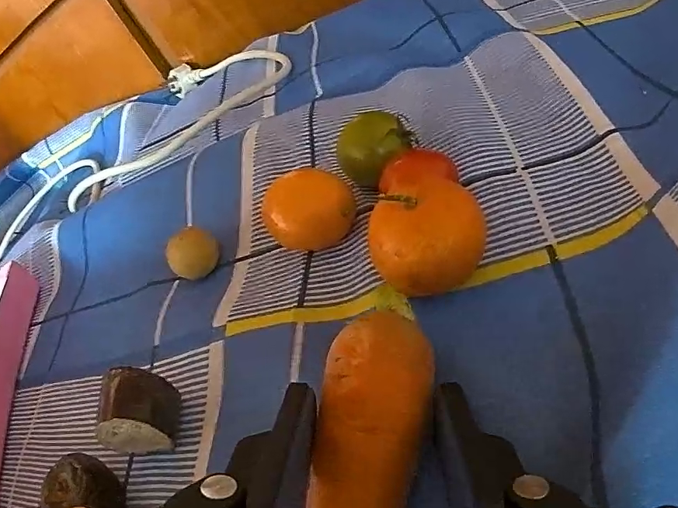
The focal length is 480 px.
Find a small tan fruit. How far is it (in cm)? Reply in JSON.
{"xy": [193, 253], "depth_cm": 21.3}
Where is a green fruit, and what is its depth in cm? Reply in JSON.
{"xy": [372, 146], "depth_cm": 19.3}
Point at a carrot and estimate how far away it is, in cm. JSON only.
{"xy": [364, 503], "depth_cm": 10.1}
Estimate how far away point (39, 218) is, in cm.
37.8
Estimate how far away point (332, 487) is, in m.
0.103
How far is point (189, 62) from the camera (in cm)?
41.5
